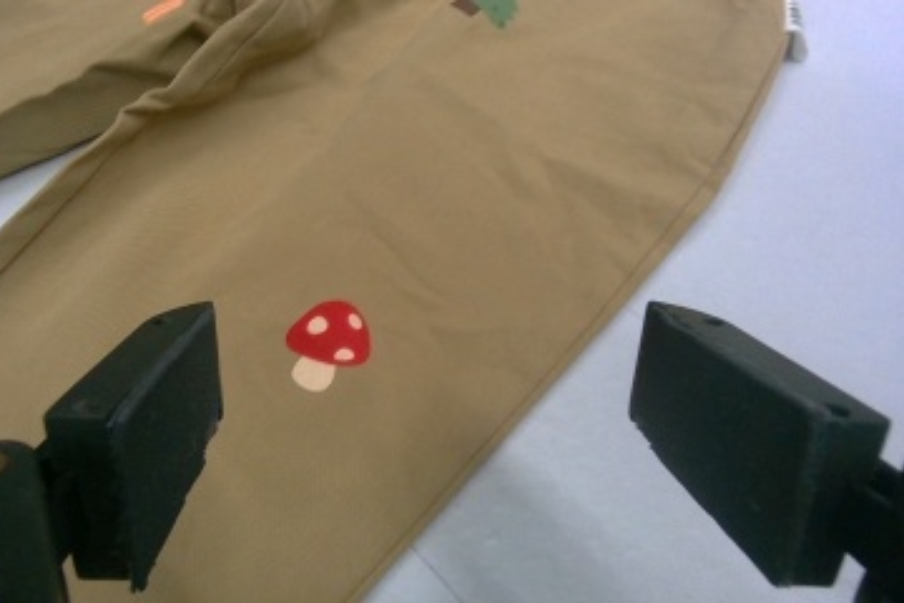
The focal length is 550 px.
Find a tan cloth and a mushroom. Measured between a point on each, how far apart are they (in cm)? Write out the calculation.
Tan cloth: at (453, 172), depth ~ 19.3 cm
Mushroom: at (330, 332), depth ~ 16.2 cm
Difference in the image plane ~ 6.9 cm
Depth difference = 19.3 - 16.2 = 3.1 cm
Total distance = sqrt(difference in the image plane**2 + depth difference**2) = sqrt(6.9**2 + 3.1**2) = 7.6 cm
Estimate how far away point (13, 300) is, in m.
0.17
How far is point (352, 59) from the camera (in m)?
0.23
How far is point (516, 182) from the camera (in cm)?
18.9
